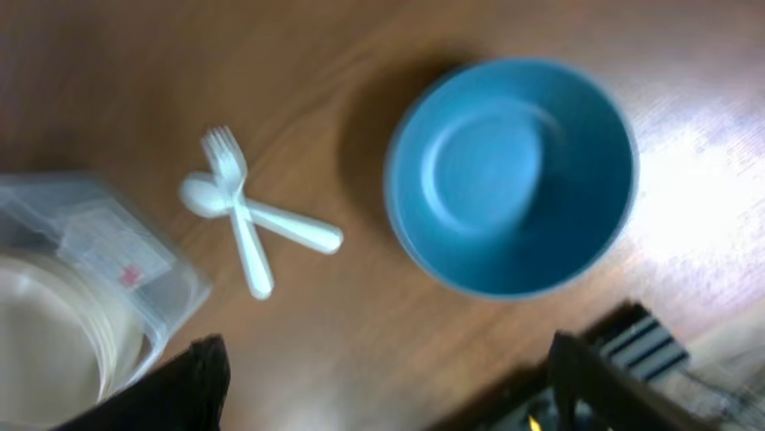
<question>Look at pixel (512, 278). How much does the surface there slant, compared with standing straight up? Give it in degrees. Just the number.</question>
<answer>23</answer>
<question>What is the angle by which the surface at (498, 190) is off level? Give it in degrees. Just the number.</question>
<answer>1</answer>
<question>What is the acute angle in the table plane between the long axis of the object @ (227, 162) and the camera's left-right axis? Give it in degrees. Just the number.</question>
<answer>76</answer>
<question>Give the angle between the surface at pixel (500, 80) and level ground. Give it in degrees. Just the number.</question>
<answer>52</answer>
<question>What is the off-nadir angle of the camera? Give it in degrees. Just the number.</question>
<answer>15</answer>
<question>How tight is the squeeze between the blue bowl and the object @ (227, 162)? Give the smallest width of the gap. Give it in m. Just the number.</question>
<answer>0.13</answer>
